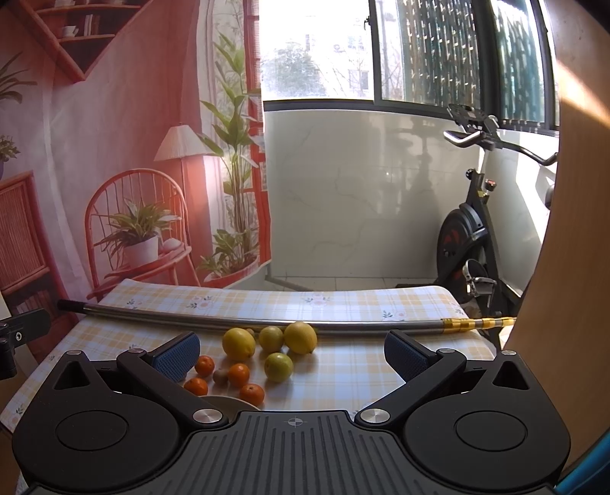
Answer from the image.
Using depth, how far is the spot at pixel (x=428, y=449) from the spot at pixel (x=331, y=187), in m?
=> 1.520m
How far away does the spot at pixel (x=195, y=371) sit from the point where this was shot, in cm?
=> 45.7cm
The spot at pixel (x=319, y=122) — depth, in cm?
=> 133.9cm
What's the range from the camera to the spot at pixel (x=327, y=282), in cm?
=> 166.0cm
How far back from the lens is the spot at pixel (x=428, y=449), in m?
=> 0.043m
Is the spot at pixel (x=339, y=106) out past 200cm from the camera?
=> no
